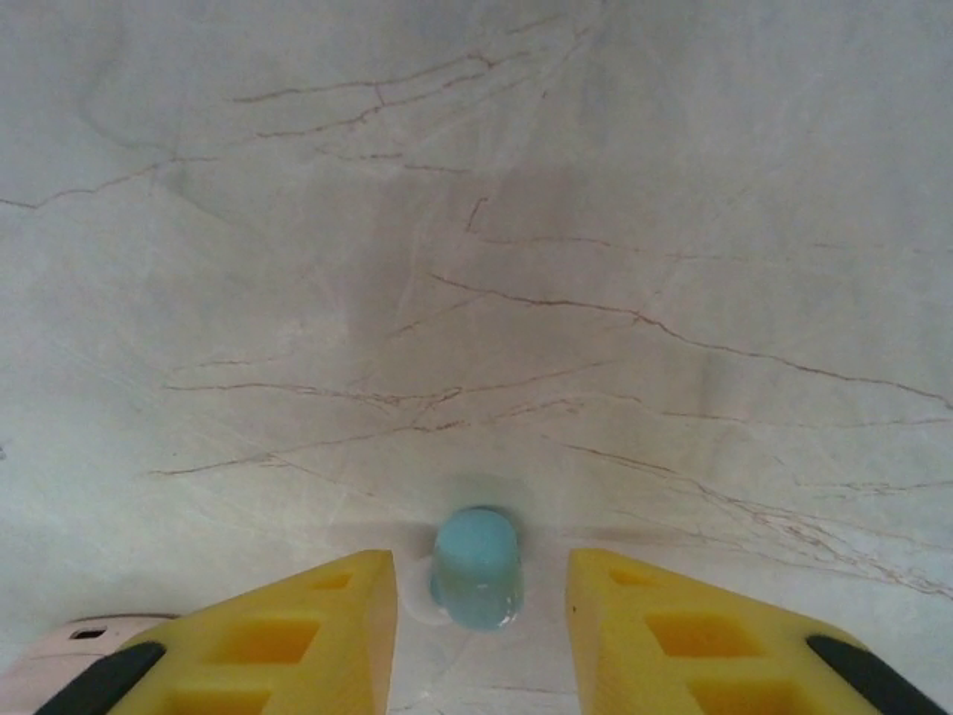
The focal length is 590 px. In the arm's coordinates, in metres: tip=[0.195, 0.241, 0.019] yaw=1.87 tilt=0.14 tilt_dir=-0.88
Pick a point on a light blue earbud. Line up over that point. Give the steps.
Light blue earbud: at (477, 563)
Where the gripper would land: (479, 580)
Offset right in the picture: about 0.000 m
Offset up in the picture: about 0.003 m
Picture right, in the arm's axes = (cos(yaw), sin(yaw)) = (cos(1.87), sin(1.87)) = (-0.295, 0.956)
Picture up, in the arm's axes = (-sin(yaw), cos(yaw)) = (-0.956, -0.295)
Move = offset right * picture right + offset up * picture up = 0.000 * (-0.295, 0.956) + 0.003 * (-0.956, -0.295) = (-0.003, -0.001) m
Goal = tip + move = (0.195, 0.241) + (-0.003, -0.001) = (0.192, 0.240) m
Length of the move = sqrt((-0.003)^2 + (-0.001)^2) = 0.003 m
Lined up to begin with (within 0.02 m)? 0.003 < 0.02, so yes
